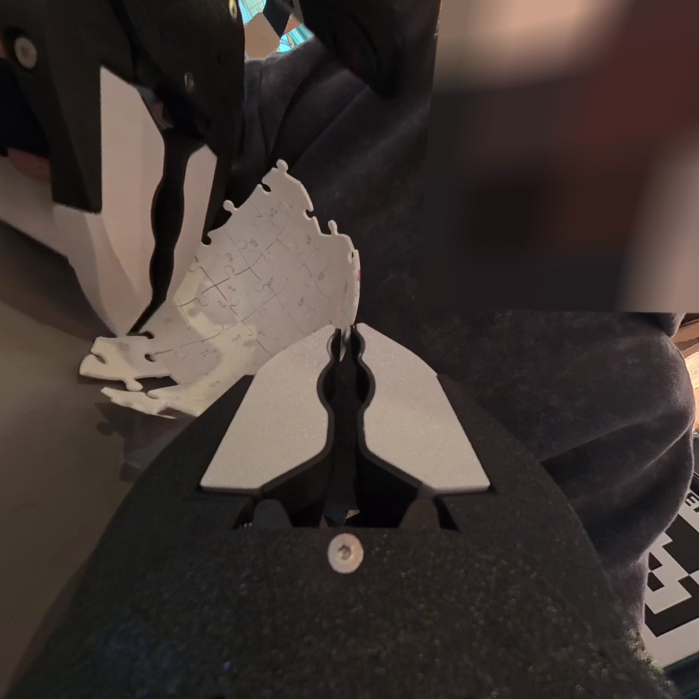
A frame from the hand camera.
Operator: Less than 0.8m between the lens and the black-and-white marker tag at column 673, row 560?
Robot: yep
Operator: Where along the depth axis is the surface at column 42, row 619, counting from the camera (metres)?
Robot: Looks like 0.070m.
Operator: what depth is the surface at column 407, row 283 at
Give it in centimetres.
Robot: That's 25.7cm.
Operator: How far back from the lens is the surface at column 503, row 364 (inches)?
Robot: Somewhere near 9.2in.
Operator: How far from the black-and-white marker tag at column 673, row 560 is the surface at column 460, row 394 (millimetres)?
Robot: roughly 649mm
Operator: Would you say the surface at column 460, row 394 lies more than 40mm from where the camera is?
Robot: yep
